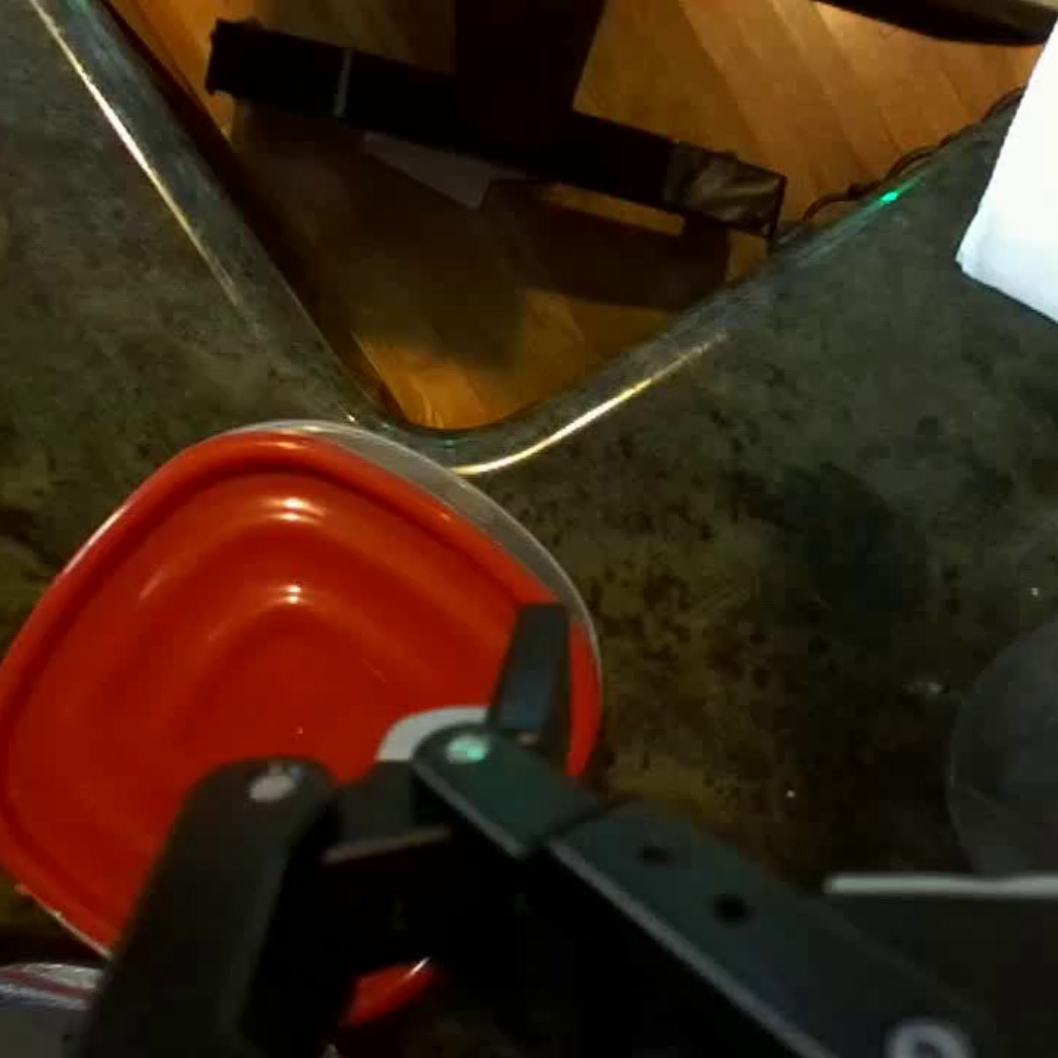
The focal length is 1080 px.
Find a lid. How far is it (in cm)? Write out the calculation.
Location: (281, 607)
Endpoints: (45, 904), (406, 482)
Apparent span = sqrt((406 - 45)^2 + (904 - 482)^2) = 555 px
Real span ≈ 15.3 cm
Depth = focal length * real span / apparent span = 1080 * 15.3 / 555 = 29.8 cm
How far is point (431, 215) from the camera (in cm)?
109.4
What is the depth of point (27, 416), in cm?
37.5
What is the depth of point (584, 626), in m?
0.33
